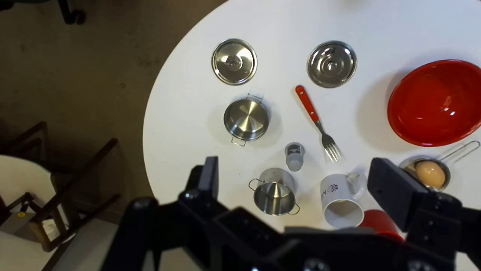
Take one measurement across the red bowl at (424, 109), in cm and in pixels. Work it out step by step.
True size ≈ 16.3 cm
Edge pixels: (434, 61), (434, 146)
Size in the image = 146 - 61 = 85 px
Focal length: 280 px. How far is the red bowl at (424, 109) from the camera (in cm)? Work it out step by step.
Distance = focal length * true size / size in the image = 280 * 16.3 / 85 = 53.7 cm
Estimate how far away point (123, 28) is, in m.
1.531
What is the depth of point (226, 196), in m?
0.738
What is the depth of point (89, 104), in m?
1.801
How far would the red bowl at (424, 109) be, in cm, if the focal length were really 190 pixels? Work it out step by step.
Distance = focal length * true size / size in the image = 190 * 16.3 / 85 = 36.4 cm
